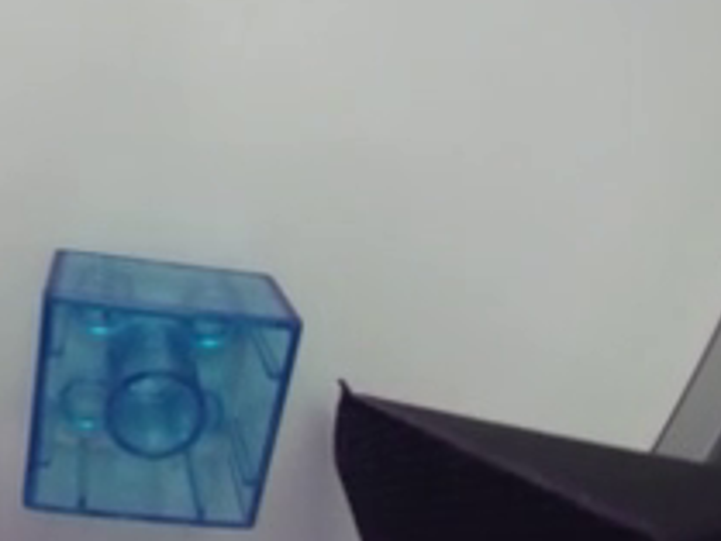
Between pixel (x=560, y=136) and the translucent blue brick at (x=167, y=391), the more distant from the lens is pixel (x=560, y=136).
The camera is separated from pixel (x=153, y=184) by 108 mm.
The distance between the lens and pixel (x=394, y=491) is 94 mm.
Pixel (x=605, y=77) and the translucent blue brick at (x=167, y=391) are 87 mm apart.
Of pixel (x=167, y=29) and pixel (x=474, y=360), the camera is farther from pixel (x=474, y=360).
